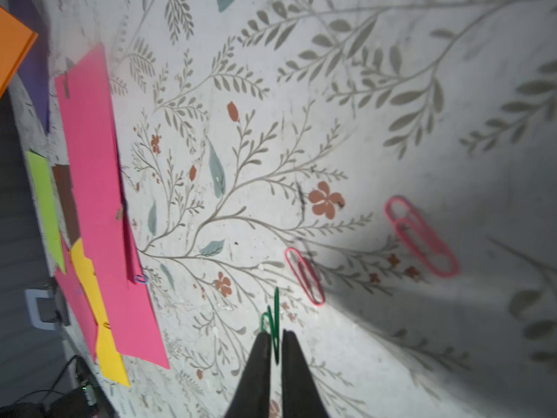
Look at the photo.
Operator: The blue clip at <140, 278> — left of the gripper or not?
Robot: Yes
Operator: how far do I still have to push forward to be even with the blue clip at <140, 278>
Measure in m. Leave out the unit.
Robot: 0.117
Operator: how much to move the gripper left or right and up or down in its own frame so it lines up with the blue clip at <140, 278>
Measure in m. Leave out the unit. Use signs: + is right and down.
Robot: -0.134, 0.073
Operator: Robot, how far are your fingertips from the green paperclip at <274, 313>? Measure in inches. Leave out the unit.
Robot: 1.0
